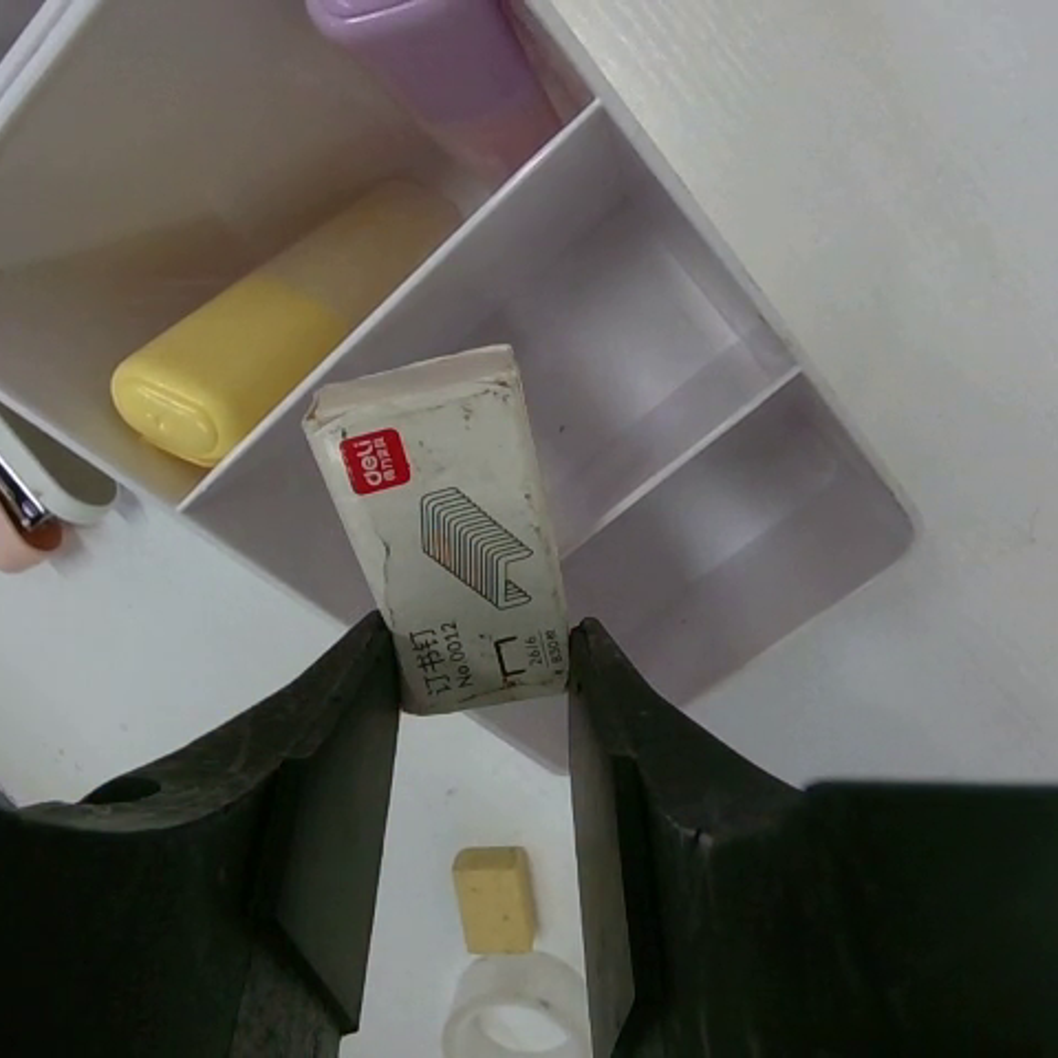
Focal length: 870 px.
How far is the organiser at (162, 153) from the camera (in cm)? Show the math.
True size: about 16.2 cm
Opposite edges: (25, 73), (834, 600)
Apparent size = sqrt((834 - 25)^2 + (600 - 73)^2) = 966 px
Distance = focal length * true size / apparent size = 870 * 16.2 / 966 = 14.6 cm
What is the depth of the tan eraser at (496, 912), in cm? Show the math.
True size: about 3.5 cm
Opposite edges: (487, 848), (502, 953)
Apparent size = sqrt((502 - 487)^2 + (953 - 848)^2) = 106 px
Distance = focal length * true size / apparent size = 870 * 3.5 / 106 = 28.7 cm
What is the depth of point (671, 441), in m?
0.237
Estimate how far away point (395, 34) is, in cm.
11.7
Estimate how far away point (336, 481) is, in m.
0.121
